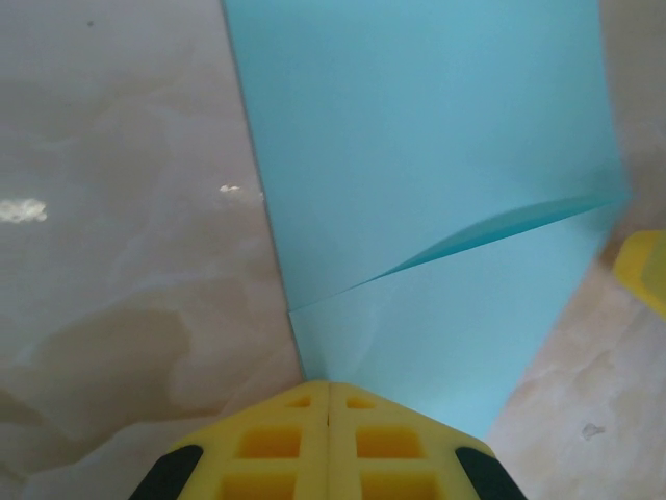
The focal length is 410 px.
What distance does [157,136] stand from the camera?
0.232 feet

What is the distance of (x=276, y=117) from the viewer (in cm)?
7.9

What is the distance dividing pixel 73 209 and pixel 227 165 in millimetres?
27

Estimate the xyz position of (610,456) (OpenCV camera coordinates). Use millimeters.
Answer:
(109, 78, 156)

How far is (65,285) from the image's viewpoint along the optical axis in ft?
0.227

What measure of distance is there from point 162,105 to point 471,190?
0.073m

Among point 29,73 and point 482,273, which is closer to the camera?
point 29,73

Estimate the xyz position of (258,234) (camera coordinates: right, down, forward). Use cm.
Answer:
(-1.3, -0.4, 8.2)

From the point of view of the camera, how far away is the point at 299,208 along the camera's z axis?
8.4 cm

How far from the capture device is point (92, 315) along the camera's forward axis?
0.072 meters

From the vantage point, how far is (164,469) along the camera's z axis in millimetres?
57

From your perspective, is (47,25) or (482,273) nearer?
(47,25)

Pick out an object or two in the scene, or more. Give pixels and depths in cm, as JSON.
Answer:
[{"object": "paper", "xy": [437, 188], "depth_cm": 9.8}]

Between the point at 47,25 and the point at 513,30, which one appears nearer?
the point at 47,25

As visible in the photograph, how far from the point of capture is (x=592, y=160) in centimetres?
12.0

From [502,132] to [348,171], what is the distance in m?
0.045

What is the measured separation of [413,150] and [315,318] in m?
0.044

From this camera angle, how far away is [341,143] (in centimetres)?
8.5
